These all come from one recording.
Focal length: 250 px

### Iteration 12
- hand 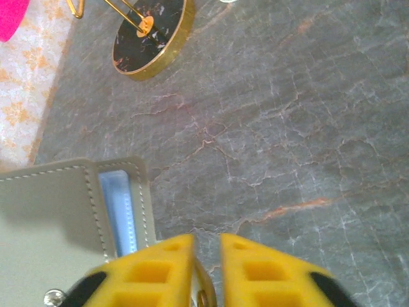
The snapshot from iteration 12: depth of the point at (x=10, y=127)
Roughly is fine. About 56 cm.
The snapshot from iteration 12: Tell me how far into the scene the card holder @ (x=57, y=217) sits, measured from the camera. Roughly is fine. About 9 cm.

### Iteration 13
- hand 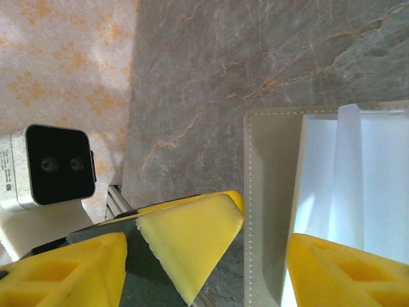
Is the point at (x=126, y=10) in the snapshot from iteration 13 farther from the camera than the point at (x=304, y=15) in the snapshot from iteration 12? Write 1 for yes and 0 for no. 1
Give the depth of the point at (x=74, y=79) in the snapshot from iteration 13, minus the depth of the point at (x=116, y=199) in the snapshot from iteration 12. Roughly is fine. 37 cm.
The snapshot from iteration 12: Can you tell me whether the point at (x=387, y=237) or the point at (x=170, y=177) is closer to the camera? The point at (x=387, y=237).
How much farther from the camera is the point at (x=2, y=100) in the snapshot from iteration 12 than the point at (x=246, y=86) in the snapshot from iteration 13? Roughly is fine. 36 cm.
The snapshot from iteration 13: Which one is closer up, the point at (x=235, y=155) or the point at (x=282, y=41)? The point at (x=282, y=41).
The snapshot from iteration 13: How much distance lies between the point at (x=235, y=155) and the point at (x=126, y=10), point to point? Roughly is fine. About 46 cm.
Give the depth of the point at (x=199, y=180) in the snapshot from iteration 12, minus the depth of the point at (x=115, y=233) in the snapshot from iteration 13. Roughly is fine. 17 cm.
